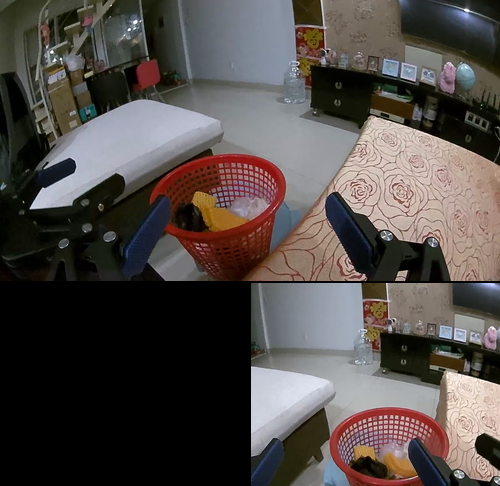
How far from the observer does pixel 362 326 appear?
2.079m

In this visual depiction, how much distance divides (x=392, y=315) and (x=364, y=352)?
586 millimetres

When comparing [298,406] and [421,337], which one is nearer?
[298,406]

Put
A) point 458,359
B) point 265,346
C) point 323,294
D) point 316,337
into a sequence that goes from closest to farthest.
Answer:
point 458,359, point 323,294, point 316,337, point 265,346

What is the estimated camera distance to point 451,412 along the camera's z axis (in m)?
0.452

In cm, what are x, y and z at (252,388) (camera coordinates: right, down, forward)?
(-46.3, 0.5, 49.2)

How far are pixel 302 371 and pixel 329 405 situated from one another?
2.998 feet

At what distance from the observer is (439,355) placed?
146.6 centimetres

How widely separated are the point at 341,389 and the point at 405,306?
1.226m

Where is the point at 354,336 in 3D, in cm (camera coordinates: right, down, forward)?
(-27.9, -66.7, 218.7)

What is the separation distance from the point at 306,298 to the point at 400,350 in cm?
181.0

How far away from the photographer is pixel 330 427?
96.7 centimetres

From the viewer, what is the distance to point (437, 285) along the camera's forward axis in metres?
1.499

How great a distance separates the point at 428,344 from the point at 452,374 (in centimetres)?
79.7

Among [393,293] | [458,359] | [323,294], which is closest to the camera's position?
[458,359]

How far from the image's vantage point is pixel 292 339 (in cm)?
266.9

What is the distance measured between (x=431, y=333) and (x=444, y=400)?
3.583 feet

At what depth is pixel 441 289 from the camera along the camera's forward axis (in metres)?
1.503

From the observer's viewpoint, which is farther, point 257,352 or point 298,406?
point 257,352

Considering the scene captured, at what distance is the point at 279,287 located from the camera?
2271 millimetres

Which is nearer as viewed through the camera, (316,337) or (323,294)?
(323,294)

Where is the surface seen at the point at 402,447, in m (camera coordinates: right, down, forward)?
(0.065, 0.137, 0.339)

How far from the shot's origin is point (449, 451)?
0.316m
